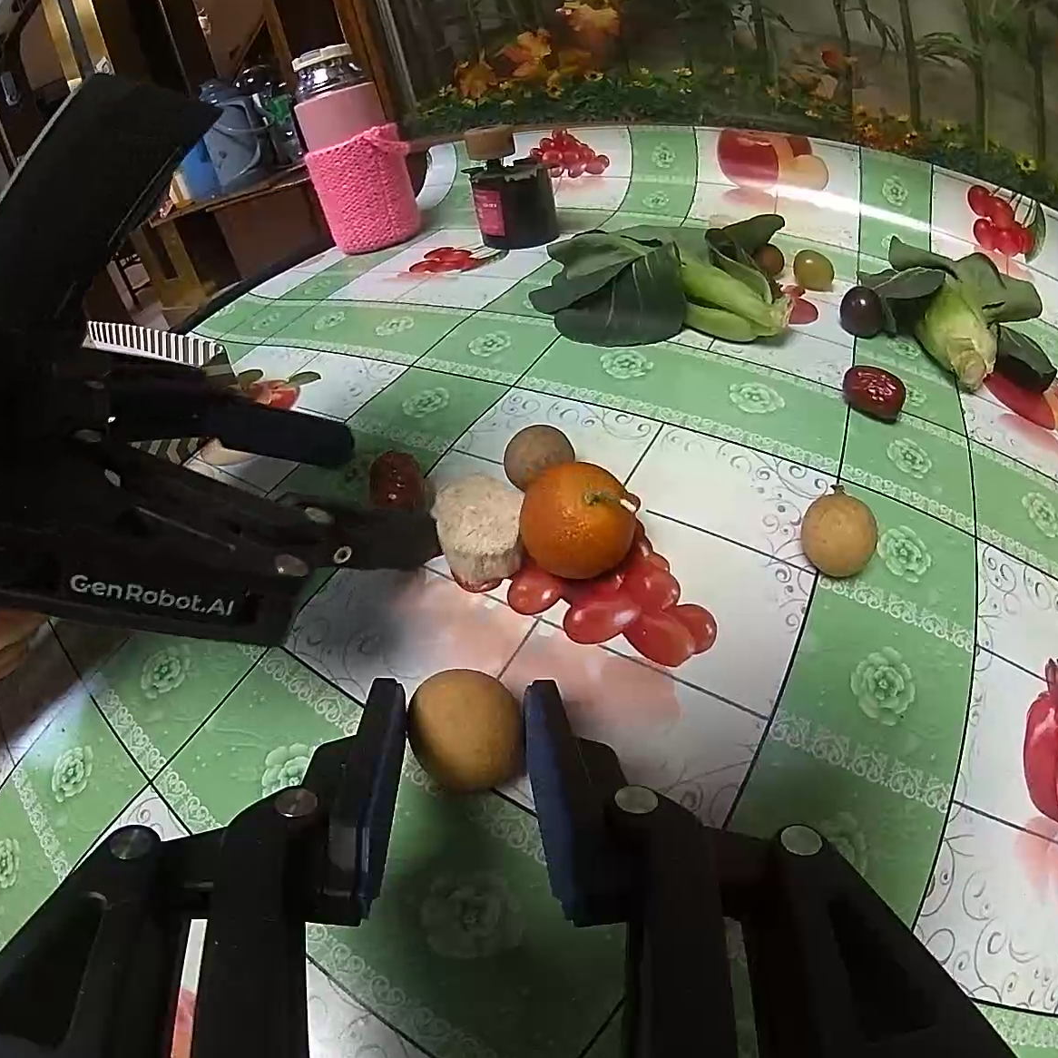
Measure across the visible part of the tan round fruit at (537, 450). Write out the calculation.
Actual size ≈ 2.2 cm
Edges: (505, 470), (564, 434)
Size in pixels = √((564 − 505)² + (470 − 434)²) = 69 px
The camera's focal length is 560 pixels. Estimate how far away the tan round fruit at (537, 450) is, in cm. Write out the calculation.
Depth = focal length × actual size ÷ size in pixels = 560 × 2.2 ÷ 69 = 17.9 cm
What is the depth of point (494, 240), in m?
0.351
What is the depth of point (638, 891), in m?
0.062
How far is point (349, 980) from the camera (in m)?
0.096
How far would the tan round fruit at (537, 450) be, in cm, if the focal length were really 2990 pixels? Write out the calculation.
Depth = focal length × actual size ÷ size in pixels = 2990 × 2.2 ÷ 69 = 95.3 cm
